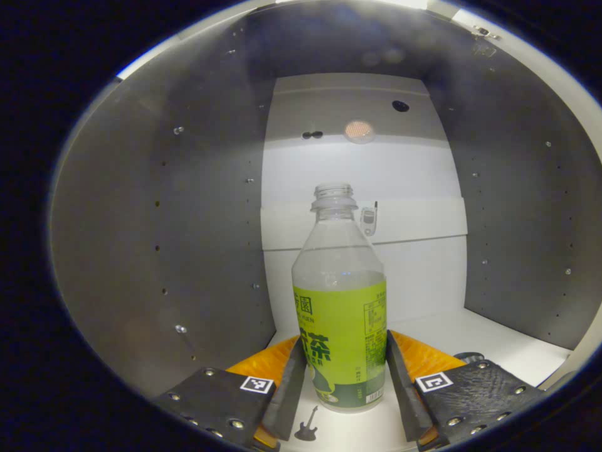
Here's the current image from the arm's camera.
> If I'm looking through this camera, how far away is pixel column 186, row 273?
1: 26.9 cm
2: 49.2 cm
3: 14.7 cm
3
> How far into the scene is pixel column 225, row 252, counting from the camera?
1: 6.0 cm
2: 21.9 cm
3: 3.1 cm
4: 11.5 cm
2
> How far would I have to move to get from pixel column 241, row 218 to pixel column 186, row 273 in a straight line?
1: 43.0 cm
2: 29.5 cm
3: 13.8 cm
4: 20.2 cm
3
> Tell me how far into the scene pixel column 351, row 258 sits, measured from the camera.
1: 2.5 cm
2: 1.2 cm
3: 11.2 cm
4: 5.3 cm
3
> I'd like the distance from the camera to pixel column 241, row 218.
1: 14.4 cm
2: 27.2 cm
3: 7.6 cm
2
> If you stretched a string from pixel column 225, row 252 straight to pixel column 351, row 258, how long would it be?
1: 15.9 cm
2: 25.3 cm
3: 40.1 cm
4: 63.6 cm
1
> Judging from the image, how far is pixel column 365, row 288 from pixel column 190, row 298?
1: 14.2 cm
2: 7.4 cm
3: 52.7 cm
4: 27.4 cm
1
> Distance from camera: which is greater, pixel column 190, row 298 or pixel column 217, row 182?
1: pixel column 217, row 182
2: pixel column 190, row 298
1
